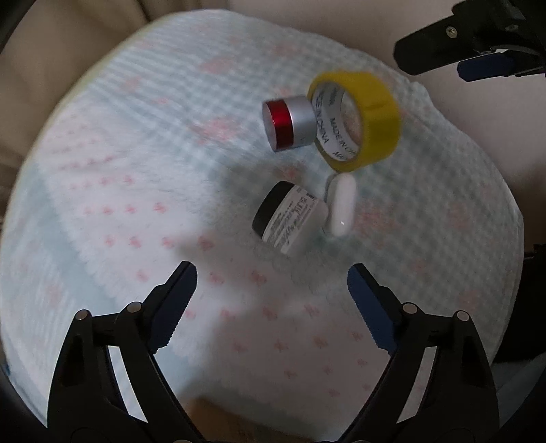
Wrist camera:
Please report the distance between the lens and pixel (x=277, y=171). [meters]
Somewhere near 0.218 meters.
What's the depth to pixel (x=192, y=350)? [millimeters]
That's 172 millimeters.
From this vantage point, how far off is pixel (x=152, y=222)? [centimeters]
The camera is 20.2 centimeters from pixel (x=152, y=222).
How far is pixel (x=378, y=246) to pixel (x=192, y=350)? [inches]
The distance is about 8.9 inches.
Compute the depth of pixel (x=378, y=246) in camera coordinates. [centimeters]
About 20.1 centimeters from the camera.
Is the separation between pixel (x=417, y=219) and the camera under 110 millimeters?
No.
